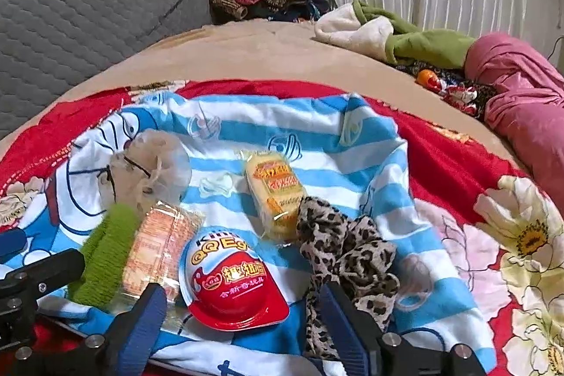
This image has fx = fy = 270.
Question: If you index the photo as a matrix with rows counted from the top, does the yellow wrapped cake sit in an earlier row than the orange wrapped snack?
Answer: yes

Question: To widen the gap between the yellow wrapped cake and the orange wrapped snack, which way in the picture should the yellow wrapped cake be slid, right or left?
Answer: right

Question: Splitting the photo down the middle, which half would be safe to throw away if the orange wrapped snack is needed, left or right?
Answer: right

